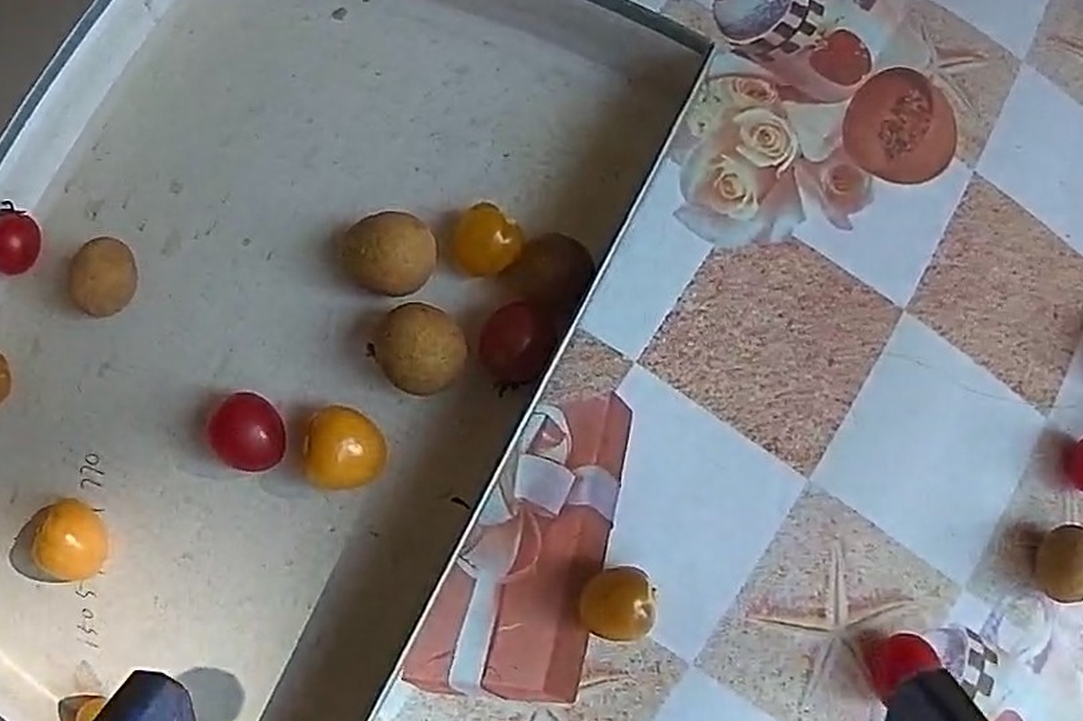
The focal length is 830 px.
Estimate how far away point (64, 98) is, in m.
0.247
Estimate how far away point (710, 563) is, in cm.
24.0
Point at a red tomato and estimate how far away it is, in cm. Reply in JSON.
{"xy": [248, 434], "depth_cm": 22.8}
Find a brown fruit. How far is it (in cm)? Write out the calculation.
Pixel: (419, 344)
Opposite edges: (387, 315), (452, 381)
Span in pixels = sqrt((452 - 387)^2 + (381 - 315)^2) = 93 px
True span: about 2.6 cm
Depth = focal length * true span / span in pixels = 830 * 2.6 / 93 = 23.2 cm
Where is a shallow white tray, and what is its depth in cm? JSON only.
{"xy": [285, 66], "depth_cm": 26.3}
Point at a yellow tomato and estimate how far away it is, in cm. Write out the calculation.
Pixel: (344, 452)
Opposite edges: (303, 447), (386, 447)
Span in pixels = 386 - 303 = 83 px
True span: about 2.4 cm
Depth = focal length * true span / span in pixels = 830 * 2.4 / 83 = 24.0 cm
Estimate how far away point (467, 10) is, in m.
0.265
